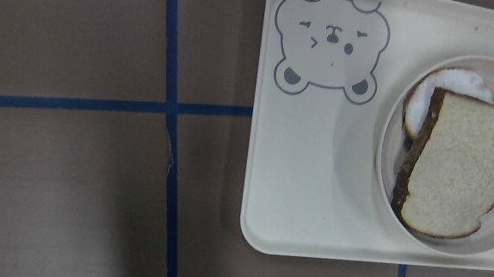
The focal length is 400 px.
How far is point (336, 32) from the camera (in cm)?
37.7
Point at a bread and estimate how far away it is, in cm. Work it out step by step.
Position in the image: (443, 192)
Edges: (429, 236), (475, 99)
Size in pixels = sqrt((475 - 429)^2 + (236 - 99)^2) = 145 px
Actual size: about 13.3 cm
Distance from the camera = focal length * actual size / size in pixels = 400 * 13.3 / 145 = 36.7 cm
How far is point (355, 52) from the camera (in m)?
0.38
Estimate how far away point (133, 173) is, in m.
0.36
